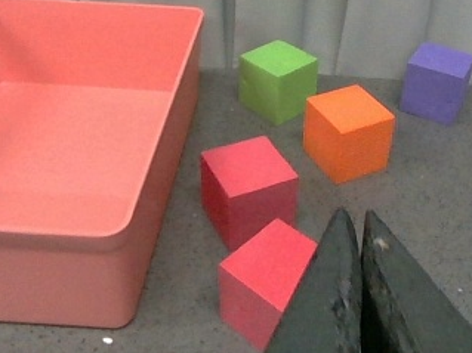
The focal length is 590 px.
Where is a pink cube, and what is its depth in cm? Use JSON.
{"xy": [258, 276], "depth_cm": 37.4}
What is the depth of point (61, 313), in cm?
38.9
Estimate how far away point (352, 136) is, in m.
0.52
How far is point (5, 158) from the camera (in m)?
0.55
